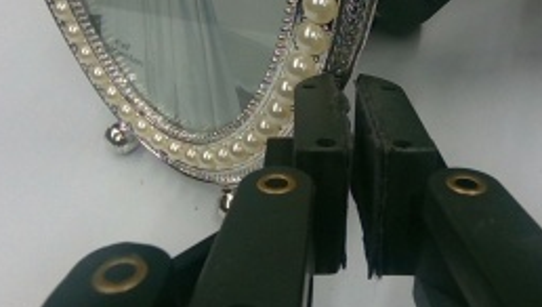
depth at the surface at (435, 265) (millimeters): 70
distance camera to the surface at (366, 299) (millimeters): 135
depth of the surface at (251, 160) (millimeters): 138
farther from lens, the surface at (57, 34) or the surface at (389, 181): surface at (57, 34)
